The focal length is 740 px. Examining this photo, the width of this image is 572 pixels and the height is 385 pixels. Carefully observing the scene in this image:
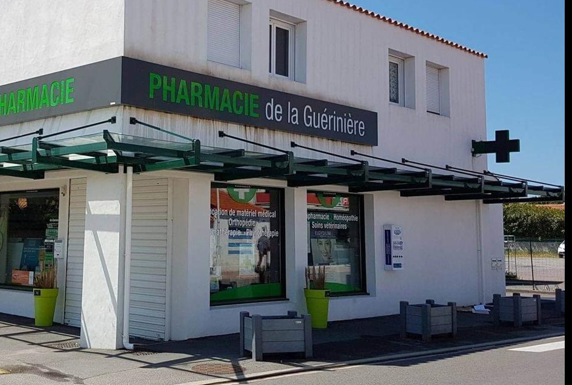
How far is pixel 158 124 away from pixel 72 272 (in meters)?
3.82

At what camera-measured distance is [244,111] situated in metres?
14.1

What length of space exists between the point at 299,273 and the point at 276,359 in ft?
12.7

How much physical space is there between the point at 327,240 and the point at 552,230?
34.1 meters

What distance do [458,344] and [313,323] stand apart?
9.46 ft

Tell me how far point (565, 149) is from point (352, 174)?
13.3 metres

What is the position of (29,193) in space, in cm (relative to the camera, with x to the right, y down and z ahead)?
(-558, 3, 1565)

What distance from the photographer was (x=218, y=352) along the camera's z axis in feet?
39.5

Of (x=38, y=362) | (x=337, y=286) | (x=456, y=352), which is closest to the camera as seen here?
(x=38, y=362)

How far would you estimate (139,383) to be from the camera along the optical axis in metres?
9.55

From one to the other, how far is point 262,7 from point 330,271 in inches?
235

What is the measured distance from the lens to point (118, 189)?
39.6 ft

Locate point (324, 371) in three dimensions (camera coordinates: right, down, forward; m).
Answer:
(0.54, 2.56, 10.79)

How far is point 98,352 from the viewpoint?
11.7 metres

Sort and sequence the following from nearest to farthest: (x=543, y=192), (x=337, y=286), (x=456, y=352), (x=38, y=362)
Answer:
(x=38, y=362)
(x=456, y=352)
(x=337, y=286)
(x=543, y=192)

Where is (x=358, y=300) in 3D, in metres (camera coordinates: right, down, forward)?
(1.61, 2.44, 17.14)

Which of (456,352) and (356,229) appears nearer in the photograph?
(456,352)

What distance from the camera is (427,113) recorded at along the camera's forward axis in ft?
64.7

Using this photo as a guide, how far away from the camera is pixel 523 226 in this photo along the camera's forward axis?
46985 millimetres

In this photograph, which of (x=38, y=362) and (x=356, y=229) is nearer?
(x=38, y=362)

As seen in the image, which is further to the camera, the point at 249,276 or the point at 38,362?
the point at 249,276

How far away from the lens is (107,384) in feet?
31.1

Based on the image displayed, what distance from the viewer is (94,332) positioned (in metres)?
12.1
